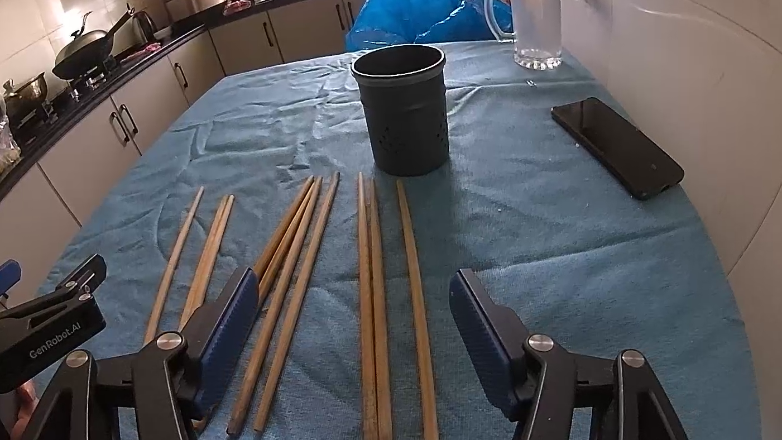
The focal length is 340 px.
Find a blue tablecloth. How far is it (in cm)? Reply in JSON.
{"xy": [555, 243], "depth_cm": 21.5}
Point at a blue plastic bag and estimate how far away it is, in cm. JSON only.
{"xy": [415, 9], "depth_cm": 79.0}
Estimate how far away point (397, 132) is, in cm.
28.4
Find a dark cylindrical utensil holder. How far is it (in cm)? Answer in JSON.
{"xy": [407, 109], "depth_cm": 26.8}
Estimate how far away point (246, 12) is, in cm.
147.0
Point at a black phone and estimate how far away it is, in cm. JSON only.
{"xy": [616, 146], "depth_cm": 26.3}
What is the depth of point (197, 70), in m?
1.48
